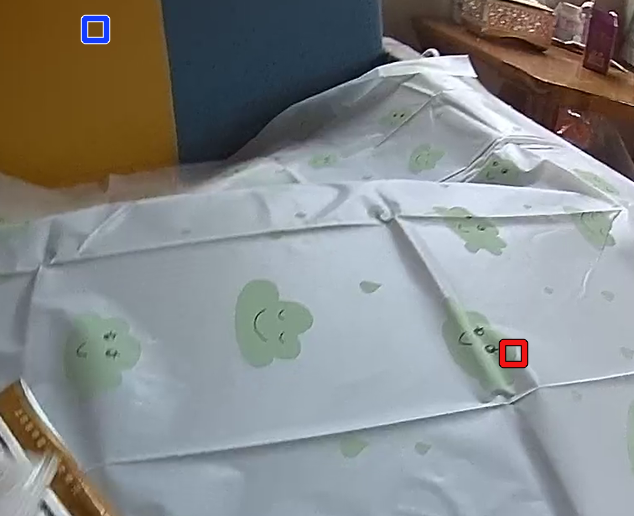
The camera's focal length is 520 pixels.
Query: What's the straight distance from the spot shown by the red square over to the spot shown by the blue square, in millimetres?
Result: 799 millimeters
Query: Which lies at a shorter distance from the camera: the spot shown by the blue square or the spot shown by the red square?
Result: The spot shown by the red square
